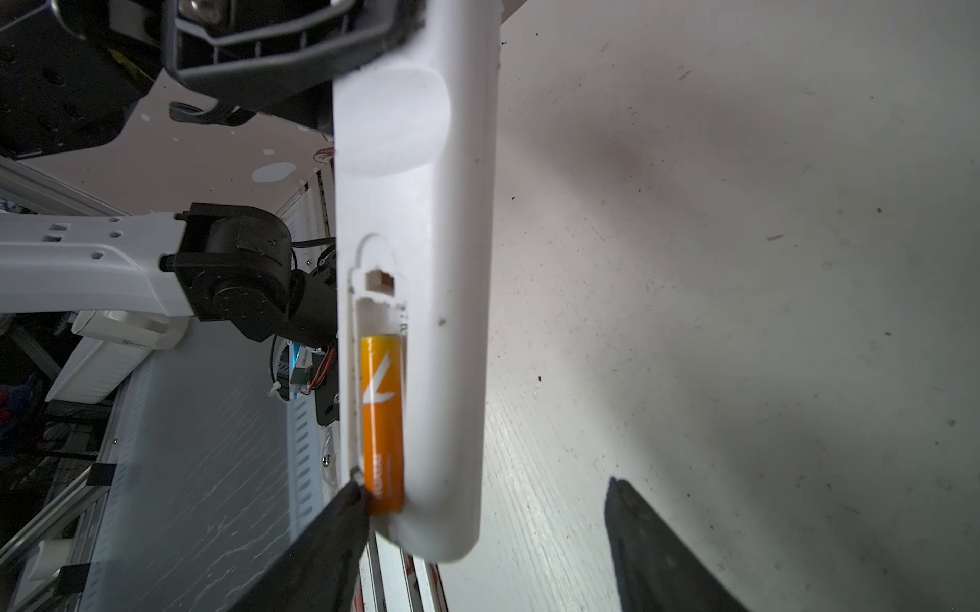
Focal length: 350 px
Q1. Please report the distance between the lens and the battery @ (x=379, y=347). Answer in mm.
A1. 87 millimeters

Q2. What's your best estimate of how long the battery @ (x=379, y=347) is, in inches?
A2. 1.7 inches

